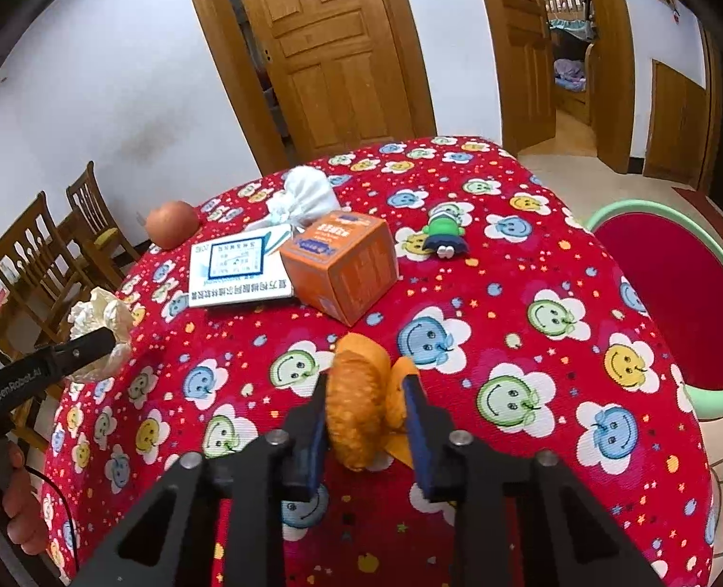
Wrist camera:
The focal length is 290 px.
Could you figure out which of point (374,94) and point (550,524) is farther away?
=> Point (374,94).
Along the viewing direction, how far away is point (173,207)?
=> About 32.4 cm.
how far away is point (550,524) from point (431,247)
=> About 16.6 cm.
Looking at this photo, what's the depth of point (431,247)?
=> About 18.4 cm.
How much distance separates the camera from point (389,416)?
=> About 10.5 cm.
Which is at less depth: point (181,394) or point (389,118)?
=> Point (181,394).
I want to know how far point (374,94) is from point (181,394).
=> About 169.4 cm.
